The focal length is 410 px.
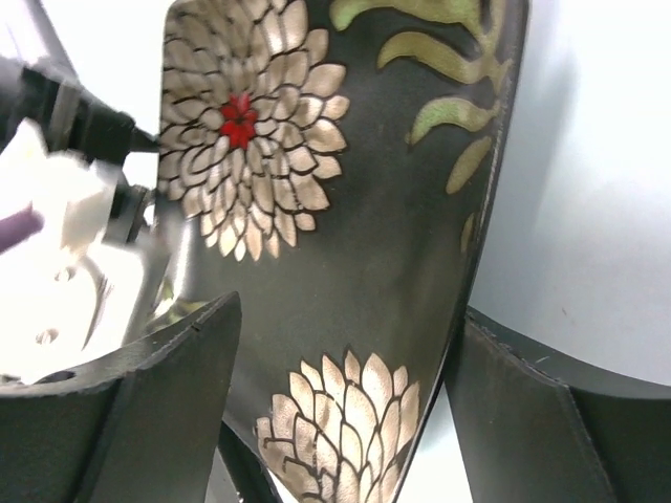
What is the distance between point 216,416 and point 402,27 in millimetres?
125

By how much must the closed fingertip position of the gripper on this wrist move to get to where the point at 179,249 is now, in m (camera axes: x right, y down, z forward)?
(-0.085, -0.015, 0.071)

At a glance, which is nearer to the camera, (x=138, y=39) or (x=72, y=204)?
(x=72, y=204)

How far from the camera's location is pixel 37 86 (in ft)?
0.440

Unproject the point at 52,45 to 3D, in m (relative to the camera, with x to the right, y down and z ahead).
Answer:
(-0.268, -0.187, 0.384)

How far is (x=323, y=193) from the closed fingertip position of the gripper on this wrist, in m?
0.038

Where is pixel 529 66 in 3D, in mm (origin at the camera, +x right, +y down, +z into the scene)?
(56, -53, 121)

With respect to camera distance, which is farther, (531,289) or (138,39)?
(138,39)

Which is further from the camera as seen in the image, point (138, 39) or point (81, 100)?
point (138, 39)

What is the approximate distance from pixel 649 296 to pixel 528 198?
39 mm

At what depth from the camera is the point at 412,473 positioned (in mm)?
159

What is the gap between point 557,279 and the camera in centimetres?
11.2

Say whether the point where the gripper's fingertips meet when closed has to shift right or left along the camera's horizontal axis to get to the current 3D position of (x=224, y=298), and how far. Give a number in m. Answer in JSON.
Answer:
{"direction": "left", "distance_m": 0.038}

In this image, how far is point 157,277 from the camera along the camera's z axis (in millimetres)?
121

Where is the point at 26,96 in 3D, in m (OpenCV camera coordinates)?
(-0.102, -0.049, 0.134)

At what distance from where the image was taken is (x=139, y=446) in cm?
7.7

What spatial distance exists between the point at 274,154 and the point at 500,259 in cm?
9.8

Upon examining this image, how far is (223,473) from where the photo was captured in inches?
10.43

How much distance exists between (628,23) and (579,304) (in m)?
0.072

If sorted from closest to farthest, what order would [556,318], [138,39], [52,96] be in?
[556,318]
[52,96]
[138,39]

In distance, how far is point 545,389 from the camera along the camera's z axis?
70 millimetres

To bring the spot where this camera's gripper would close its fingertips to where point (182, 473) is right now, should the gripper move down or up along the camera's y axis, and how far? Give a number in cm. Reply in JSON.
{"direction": "down", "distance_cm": 3.7}

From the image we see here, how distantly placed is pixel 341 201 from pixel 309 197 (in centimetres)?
1.5

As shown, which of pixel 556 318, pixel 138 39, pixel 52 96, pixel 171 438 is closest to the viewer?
pixel 171 438

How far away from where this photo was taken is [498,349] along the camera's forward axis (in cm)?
9.3

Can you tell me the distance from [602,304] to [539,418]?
4.9cm

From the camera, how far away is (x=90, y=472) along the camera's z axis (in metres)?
0.065
